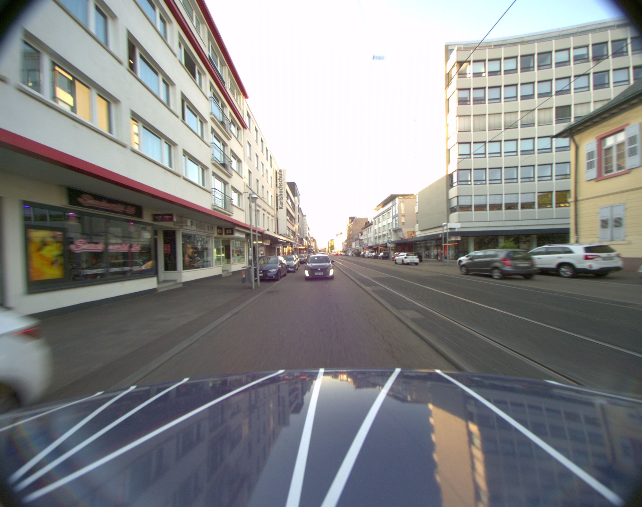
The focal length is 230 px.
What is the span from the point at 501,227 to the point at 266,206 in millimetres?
28543

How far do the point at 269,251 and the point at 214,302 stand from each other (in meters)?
20.5

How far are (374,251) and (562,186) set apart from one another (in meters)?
36.7

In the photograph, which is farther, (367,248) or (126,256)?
(367,248)

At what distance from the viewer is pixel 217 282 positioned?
13328 millimetres

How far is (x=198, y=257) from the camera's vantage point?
13.6m

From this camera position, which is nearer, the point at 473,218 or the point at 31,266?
the point at 31,266

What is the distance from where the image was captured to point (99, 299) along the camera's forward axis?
22.2ft

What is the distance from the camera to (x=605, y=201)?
42.5ft

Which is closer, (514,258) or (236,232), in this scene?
(514,258)

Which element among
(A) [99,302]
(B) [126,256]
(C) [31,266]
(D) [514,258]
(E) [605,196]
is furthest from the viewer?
(E) [605,196]

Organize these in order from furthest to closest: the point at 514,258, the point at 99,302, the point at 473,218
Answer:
the point at 473,218
the point at 514,258
the point at 99,302

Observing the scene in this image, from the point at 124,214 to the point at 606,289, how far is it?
716 inches

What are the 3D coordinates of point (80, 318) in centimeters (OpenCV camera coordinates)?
(-630, 164, 589)

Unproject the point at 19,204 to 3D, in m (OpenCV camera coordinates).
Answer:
(-6.74, -1.14, 5.02)

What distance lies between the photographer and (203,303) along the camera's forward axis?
306 inches

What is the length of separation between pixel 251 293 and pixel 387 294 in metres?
5.55

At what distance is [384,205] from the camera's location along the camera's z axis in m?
62.9

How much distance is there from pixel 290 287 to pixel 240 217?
33.7 feet

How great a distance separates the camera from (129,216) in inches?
305

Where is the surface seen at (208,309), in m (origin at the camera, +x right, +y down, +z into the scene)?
(-3.56, 1.66, 7.05)

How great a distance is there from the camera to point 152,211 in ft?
28.3

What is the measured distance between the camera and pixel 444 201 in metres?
29.8
